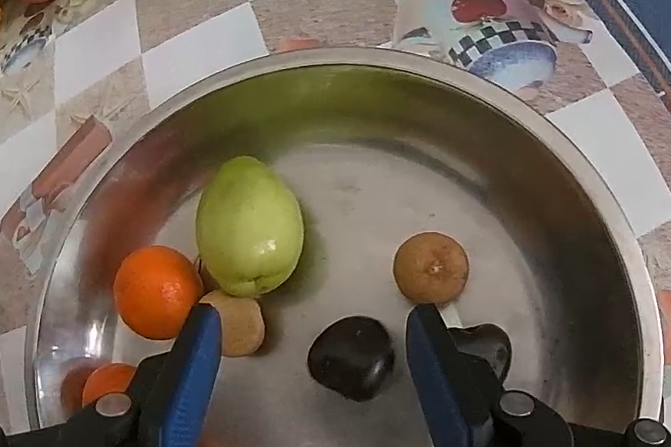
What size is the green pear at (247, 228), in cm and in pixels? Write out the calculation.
Real size ~ 4.4 cm
Edge pixels: (210, 181), (287, 278)
Apparent size = sqrt((287 - 210)**2 + (278 - 181)**2) = 124 px
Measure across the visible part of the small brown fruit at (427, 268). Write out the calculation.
Real size ~ 2.5 cm
Edge pixels: (393, 268), (468, 268)
Apparent size = 468 - 393 = 75 px
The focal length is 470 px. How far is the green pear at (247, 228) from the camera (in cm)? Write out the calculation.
Depth = focal length * real size / apparent size = 470 * 4.4 / 124 = 16.7 cm
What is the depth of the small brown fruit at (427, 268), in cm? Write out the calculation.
Depth = focal length * real size / apparent size = 470 * 2.5 / 75 = 15.7 cm
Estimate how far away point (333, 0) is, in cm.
21.9
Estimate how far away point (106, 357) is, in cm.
18.3
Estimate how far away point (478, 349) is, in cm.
13.4
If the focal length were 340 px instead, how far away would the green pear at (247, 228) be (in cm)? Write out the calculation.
Depth = focal length * real size / apparent size = 340 * 4.4 / 124 = 12.1 cm
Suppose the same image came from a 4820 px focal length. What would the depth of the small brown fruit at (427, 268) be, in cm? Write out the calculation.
Depth = focal length * real size / apparent size = 4820 * 2.5 / 75 = 160.7 cm
